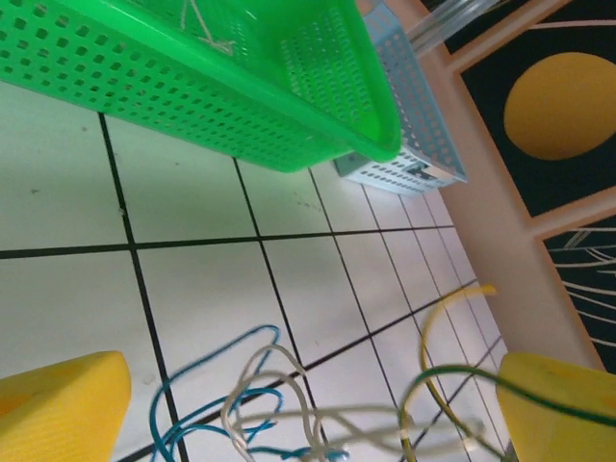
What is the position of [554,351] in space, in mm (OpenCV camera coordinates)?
(426, 203, 645)

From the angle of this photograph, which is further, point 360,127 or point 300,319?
point 360,127

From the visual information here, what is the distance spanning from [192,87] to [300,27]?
0.243 meters

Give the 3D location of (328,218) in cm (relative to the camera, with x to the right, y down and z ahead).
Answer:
(2.2, -1.4, 37.1)

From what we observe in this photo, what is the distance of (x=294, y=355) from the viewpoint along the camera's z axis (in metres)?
0.267

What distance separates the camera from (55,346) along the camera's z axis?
163 millimetres

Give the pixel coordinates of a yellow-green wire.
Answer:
[424, 350]

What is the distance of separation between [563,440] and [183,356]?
0.586ft

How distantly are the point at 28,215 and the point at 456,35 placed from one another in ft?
2.608

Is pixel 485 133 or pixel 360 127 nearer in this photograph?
pixel 360 127

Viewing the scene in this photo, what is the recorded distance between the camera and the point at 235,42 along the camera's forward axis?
358 millimetres

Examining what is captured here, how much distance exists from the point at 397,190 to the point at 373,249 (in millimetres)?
127

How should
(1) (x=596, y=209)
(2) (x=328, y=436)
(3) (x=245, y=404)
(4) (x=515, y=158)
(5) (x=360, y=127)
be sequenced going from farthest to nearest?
(4) (x=515, y=158), (1) (x=596, y=209), (5) (x=360, y=127), (2) (x=328, y=436), (3) (x=245, y=404)

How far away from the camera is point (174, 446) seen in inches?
7.23

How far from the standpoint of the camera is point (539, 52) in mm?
653

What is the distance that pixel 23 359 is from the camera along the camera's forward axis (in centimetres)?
15.4

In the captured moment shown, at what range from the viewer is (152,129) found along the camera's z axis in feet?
0.800

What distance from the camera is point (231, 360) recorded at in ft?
0.744
